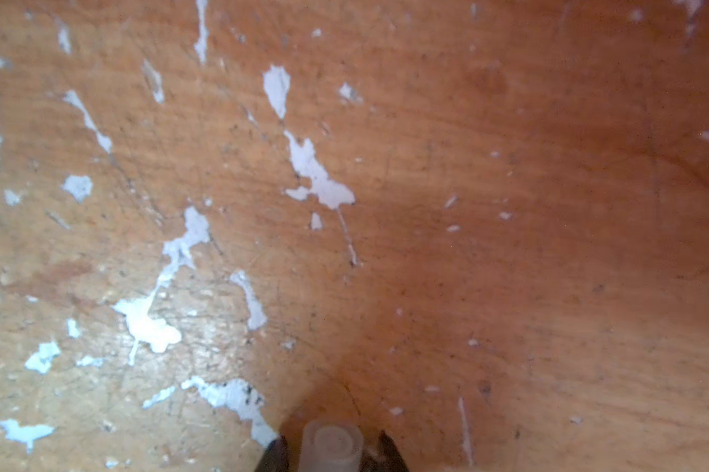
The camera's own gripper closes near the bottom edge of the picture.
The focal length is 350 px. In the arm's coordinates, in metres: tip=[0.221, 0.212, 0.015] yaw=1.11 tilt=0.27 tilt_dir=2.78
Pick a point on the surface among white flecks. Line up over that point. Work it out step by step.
Surface among white flecks: pixel (308, 170)
Going straight down, the gripper lands at: (327, 456)
Offset right in the image ≈ -0.005 m
Offset up in the image ≈ 0.070 m
Image right, in the arm's axes = (cos(yaw), sin(yaw)) = (cos(1.11), sin(1.11)) = (0.445, 0.896)
Image up, in the arm's axes = (-sin(yaw), cos(yaw)) = (-0.896, 0.445)
Move = offset right · image right + offset up · image up = -0.005 · (0.445, 0.896) + 0.070 · (-0.896, 0.445) = (-0.065, 0.027) m
Goal = tip + move = (0.221, 0.212) + (-0.065, 0.027) = (0.156, 0.239) m
Length of the move = √((-0.065)² + 0.027²) = 0.070 m
Lined up to begin with (within 0.02 m)? 0.070 ≥ 0.02, so no
